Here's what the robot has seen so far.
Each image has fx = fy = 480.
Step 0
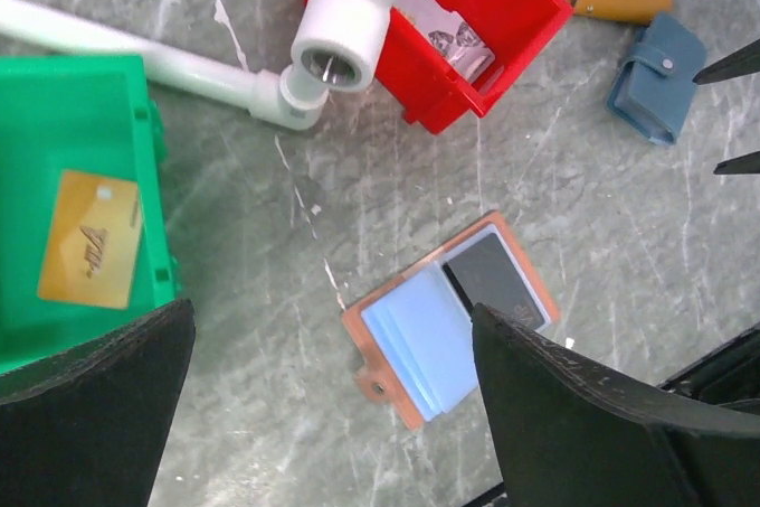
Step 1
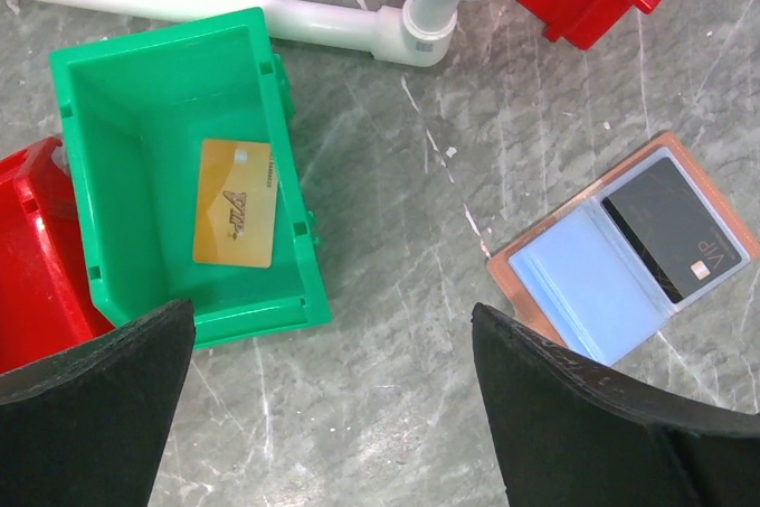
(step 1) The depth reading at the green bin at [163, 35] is 25.8 centimetres.
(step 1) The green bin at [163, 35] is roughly 11.9 centimetres across.
